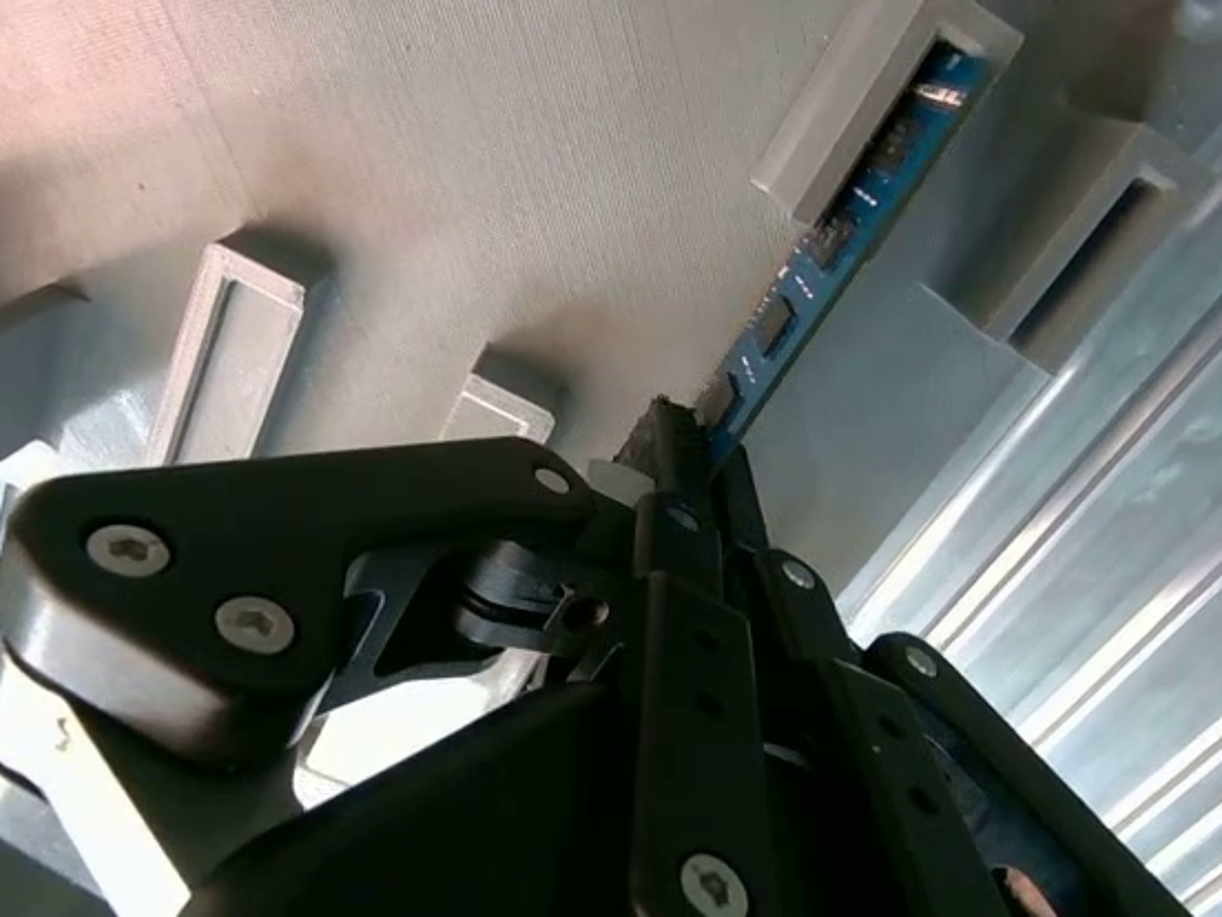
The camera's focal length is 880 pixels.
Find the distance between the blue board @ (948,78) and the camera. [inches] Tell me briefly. In this image, the depth of the blue board @ (948,78) is roughly 4.7 inches.
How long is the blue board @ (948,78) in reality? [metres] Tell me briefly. The longest visible dimension of the blue board @ (948,78) is 0.069 metres.
